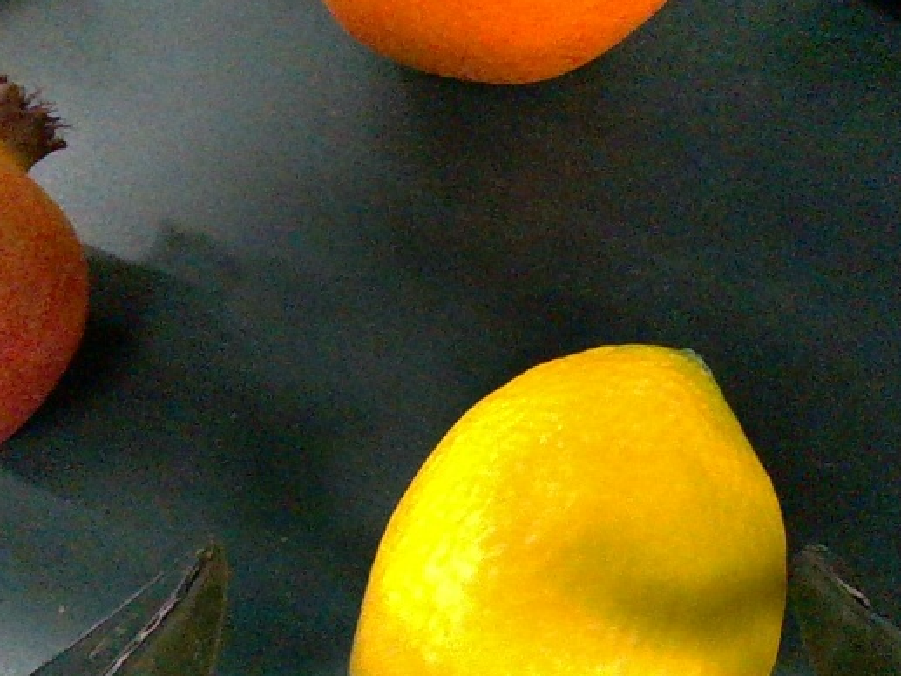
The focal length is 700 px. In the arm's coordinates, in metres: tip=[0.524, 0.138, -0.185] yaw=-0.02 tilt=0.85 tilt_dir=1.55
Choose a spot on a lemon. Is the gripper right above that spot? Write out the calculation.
Lemon: at (567, 591)
Going straight down, the gripper lands at: (500, 572)
Gap right in the picture ≈ 0.006 m
Gap up in the picture ≈ -0.004 m
Picture right, in the arm's axes = (cos(yaw), sin(yaw)) = (cos(-0.02), sin(-0.02)) = (1.000, -0.020)
Picture up, in the arm's axes = (-sin(yaw), cos(yaw)) = (0.020, 1.000)
Move = gap right × picture right + gap up × picture up = 0.006 × (1.000, -0.020) + (-0.004) × (0.020, 1.000) = (0.006, -0.004) m
Target = tip + move = (0.524, 0.138) + (0.006, -0.004) = (0.530, 0.134) m
Distance to move = √(0.006² + (-0.004)²) = 0.007 m
Lined up (within 0.02 m)? 0.007 < 0.02, so yes
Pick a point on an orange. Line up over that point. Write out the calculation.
Orange: at (488, 23)
Going straight down, the gripper lands at: (500, 572)
Gap right in the picture ≈ -0.002 m
Gap up in the picture ≈ 0.084 m
Picture right, in the arm's axes = (cos(yaw), sin(yaw)) = (cos(-0.02), sin(-0.02)) = (1.000, -0.020)
Picture up, in the arm's axes = (-sin(yaw), cos(yaw)) = (0.020, 1.000)
Move = gap right × picture right + gap up × picture up = -0.002 × (1.000, -0.020) + 0.084 × (0.020, 1.000) = (0.000, 0.084) m
Target = tip + move = (0.524, 0.138) + (0.000, 0.084) = (0.524, 0.222) m
Distance to move = √(0.000² + 0.084²) = 0.084 m
Lined up already (within 0.02 m)? 0.084 ≥ 0.02, so no
